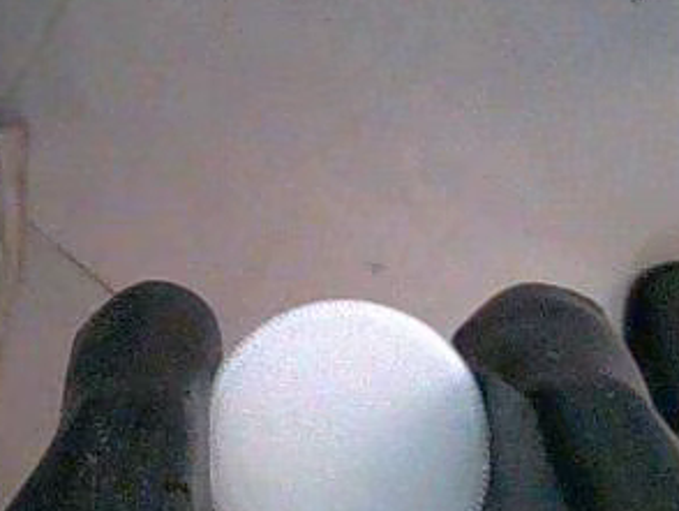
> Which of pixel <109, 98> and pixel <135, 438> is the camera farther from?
pixel <109, 98>
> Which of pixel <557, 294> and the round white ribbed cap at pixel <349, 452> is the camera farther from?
pixel <557, 294>
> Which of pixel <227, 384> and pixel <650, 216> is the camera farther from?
pixel <650, 216>
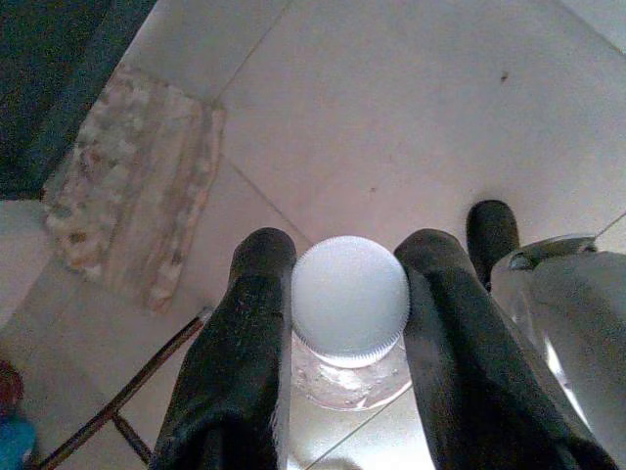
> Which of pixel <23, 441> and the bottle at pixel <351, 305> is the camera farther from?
pixel <23, 441>
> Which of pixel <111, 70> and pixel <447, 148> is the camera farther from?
pixel <111, 70>
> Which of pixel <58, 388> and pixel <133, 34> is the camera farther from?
pixel <58, 388>
